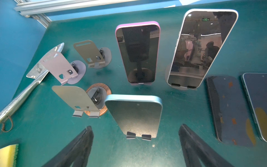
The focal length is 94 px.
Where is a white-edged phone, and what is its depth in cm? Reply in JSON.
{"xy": [202, 47], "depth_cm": 16.5}
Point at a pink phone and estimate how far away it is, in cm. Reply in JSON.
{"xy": [138, 53], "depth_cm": 17.7}
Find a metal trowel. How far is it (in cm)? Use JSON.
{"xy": [36, 72], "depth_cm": 33.2}
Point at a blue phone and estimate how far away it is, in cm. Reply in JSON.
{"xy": [134, 115], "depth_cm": 13.3}
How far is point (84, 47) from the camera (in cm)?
25.6
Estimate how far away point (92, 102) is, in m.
0.20
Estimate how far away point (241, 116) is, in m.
0.22
